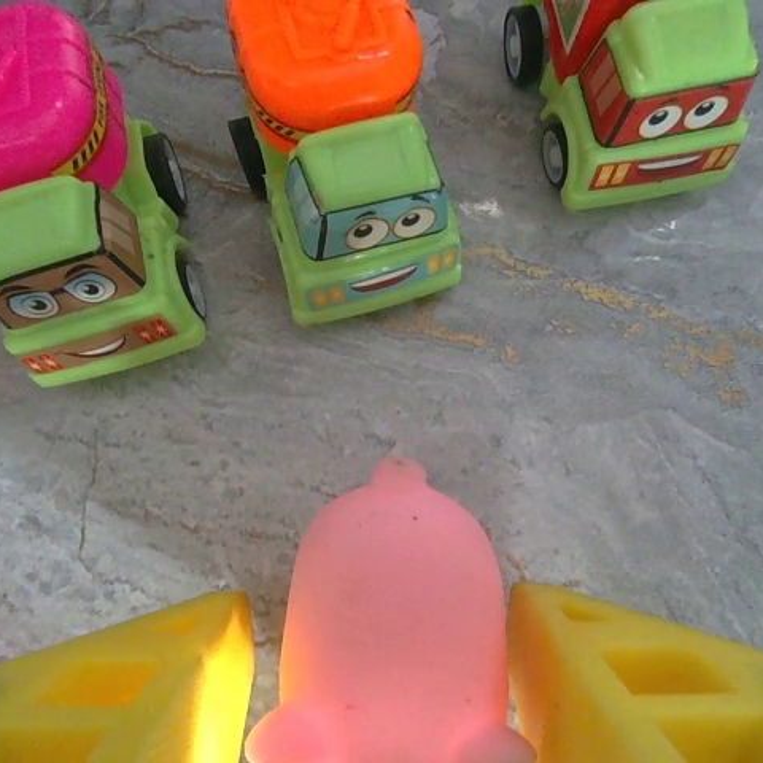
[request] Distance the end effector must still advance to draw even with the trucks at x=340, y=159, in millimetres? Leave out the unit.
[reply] 19
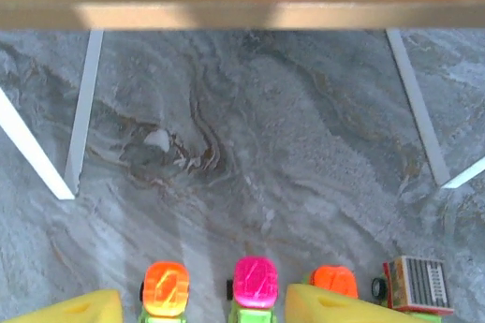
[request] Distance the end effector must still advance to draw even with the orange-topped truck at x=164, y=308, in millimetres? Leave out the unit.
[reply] 79
